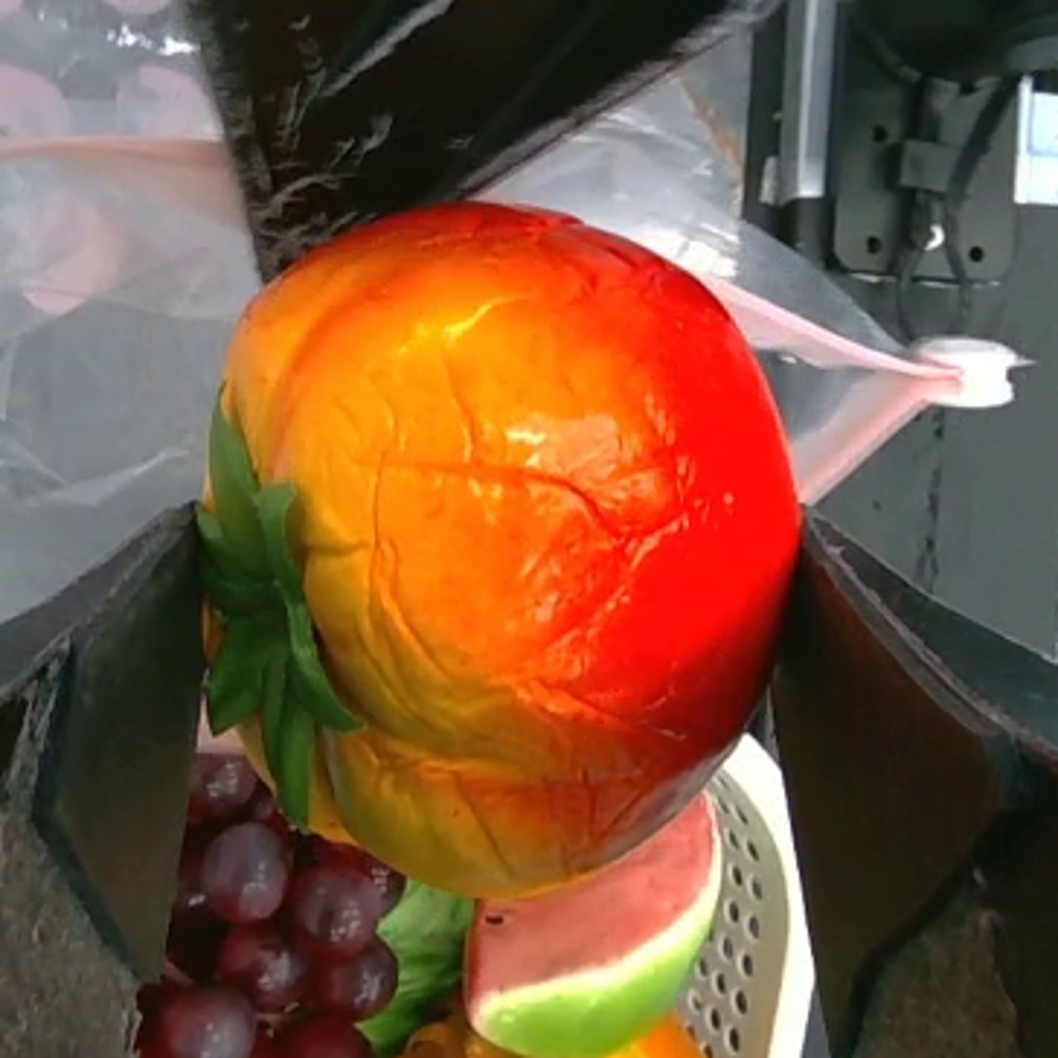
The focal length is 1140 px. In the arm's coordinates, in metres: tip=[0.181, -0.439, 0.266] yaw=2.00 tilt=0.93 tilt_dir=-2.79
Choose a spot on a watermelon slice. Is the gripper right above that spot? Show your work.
Watermelon slice: at (579, 969)
Spot straight below the gripper: (495, 533)
Gap right in the image ≈ 0.027 m
Gap up in the image ≈ -0.106 m
Image right, in the arm's axes = (cos(yaw), sin(yaw)) = (cos(2.00), sin(2.00)) = (-0.416, 0.909)
Image up, in the arm's axes = (-sin(yaw), cos(yaw)) = (-0.909, -0.416)
Move = gap right · image right + gap up · image up = 0.027 · (-0.416, 0.909) + (-0.106) · (-0.909, -0.416) = (0.085, 0.069) m
Target = tip + move = (0.181, -0.439) + (0.085, 0.069) = (0.266, -0.370) m
Length of the move = √(0.085² + 0.069²) = 0.109 m
Lined up (within 0.02 m)? 0.109 ≥ 0.02, so no
